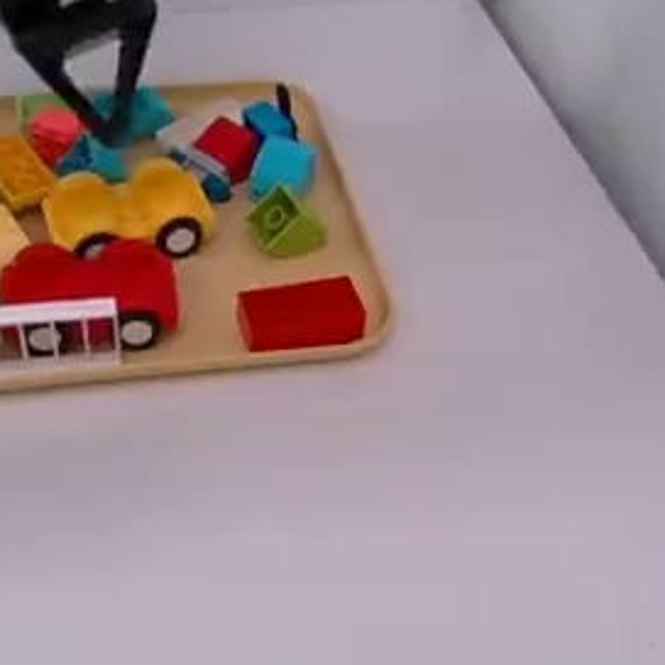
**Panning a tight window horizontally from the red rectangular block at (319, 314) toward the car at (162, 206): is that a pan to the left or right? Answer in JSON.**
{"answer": "left"}

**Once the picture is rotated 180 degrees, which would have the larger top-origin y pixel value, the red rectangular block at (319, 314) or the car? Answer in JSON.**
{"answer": "the car"}

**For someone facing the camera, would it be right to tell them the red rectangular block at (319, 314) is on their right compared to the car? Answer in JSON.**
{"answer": "no"}

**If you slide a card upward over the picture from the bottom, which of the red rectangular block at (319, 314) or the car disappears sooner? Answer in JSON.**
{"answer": "the red rectangular block"}

